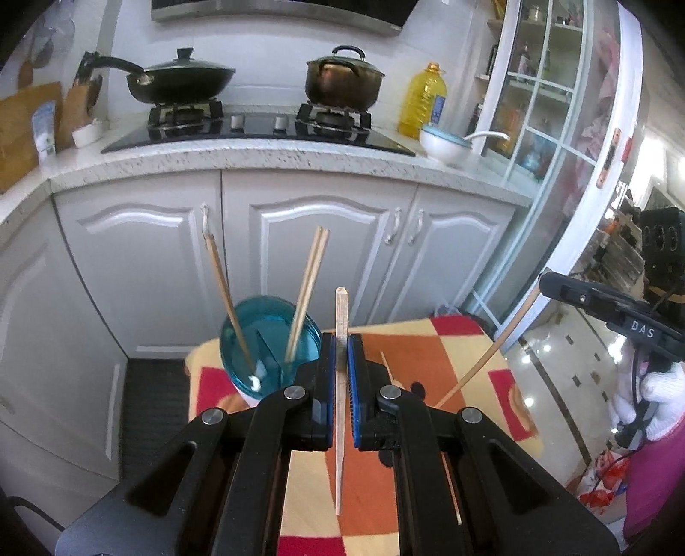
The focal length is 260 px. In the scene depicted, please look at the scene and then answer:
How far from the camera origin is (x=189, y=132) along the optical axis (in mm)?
442

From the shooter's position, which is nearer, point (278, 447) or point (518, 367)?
point (278, 447)

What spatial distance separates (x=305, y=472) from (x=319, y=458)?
28 millimetres

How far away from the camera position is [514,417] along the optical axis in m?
0.369

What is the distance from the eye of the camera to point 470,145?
552 millimetres

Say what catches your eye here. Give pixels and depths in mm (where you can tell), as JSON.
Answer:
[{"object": "oil bottle", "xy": [422, 101], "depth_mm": 804}, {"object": "blue holder cup", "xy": [270, 342], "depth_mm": 330}, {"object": "ladle", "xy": [445, 143], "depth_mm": 546}, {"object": "glass door", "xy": [557, 128]}, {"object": "pot", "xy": [343, 79], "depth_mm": 535}, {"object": "wok", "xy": [180, 81], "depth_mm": 396}]

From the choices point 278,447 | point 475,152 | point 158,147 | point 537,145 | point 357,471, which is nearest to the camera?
point 278,447

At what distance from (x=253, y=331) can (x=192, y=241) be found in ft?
1.092

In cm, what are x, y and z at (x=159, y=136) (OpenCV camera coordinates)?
(-39.8, -31.8, 41.9)

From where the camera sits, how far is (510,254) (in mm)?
836

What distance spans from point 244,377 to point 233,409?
0.337ft

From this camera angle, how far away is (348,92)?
57.1 cm

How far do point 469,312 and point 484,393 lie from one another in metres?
0.713

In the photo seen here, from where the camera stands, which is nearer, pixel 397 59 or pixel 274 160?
pixel 274 160

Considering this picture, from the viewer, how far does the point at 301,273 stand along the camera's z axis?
2.206 feet

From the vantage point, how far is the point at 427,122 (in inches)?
33.14

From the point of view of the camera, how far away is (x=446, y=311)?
899 millimetres

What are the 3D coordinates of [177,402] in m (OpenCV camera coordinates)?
(-0.549, 0.418, 0.708)
